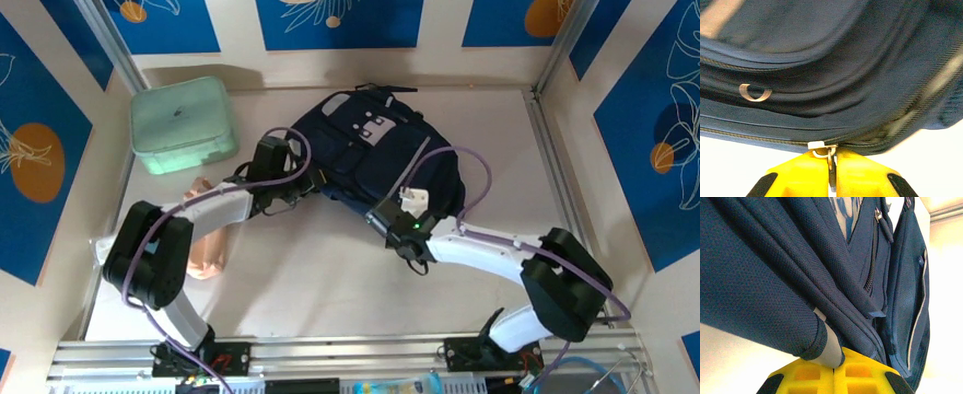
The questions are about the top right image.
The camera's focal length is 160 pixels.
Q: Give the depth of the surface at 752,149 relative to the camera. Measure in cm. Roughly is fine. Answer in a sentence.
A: The range from the camera to the surface at 752,149 is 14 centimetres.
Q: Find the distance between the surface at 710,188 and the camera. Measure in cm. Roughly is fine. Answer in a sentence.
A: Along the camera's viewing axis, the surface at 710,188 is 14 centimetres out.
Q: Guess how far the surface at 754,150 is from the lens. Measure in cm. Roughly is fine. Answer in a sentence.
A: The surface at 754,150 is at a depth of 14 centimetres.
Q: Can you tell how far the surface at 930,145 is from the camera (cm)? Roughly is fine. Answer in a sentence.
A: In this image, the depth of the surface at 930,145 is roughly 15 centimetres.
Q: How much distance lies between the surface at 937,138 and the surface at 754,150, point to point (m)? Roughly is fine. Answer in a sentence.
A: A string stretched from the surface at 937,138 to the surface at 754,150 would measure 0.17 metres.
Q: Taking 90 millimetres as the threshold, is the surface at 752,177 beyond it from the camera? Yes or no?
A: Yes.
